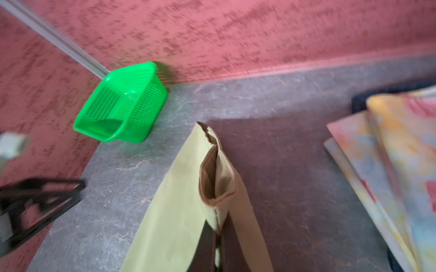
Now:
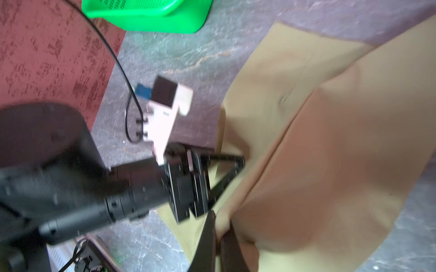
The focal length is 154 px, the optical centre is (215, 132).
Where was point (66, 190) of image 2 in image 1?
out of view
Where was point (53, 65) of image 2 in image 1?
[43, 162]
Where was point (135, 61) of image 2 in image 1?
[104, 157]
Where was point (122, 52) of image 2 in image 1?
[99, 148]
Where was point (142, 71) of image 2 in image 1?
[106, 165]
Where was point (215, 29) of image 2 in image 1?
[152, 141]
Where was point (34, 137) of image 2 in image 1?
out of view
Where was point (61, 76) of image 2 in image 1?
[47, 169]
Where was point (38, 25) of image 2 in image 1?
[40, 138]
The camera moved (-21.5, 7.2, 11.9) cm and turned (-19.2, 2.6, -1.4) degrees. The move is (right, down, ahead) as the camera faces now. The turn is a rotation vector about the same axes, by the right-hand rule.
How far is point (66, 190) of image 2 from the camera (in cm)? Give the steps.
Same point in image 1: out of view, so can't triangulate
Depth by eye ≈ 10.4 cm
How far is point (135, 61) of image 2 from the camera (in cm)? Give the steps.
Same point in image 1: (104, 157)
Lens distortion: small, but non-square pixels can throw off triangulation
Depth by eye ≈ 42.1 cm
